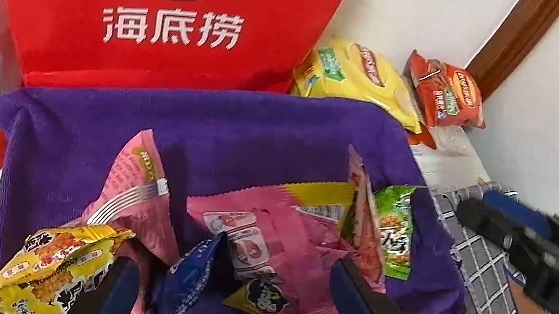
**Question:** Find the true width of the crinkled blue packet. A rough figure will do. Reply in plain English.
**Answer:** The real width of the crinkled blue packet is roughly 19 mm.

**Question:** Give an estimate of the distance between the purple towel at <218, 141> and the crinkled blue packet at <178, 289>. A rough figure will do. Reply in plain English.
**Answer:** The distance from the purple towel at <218, 141> to the crinkled blue packet at <178, 289> is 138 mm.

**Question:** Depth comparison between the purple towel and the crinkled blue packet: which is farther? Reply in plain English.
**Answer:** Of the purple towel and the crinkled blue packet, the more distant from the viewpoint is the purple towel.

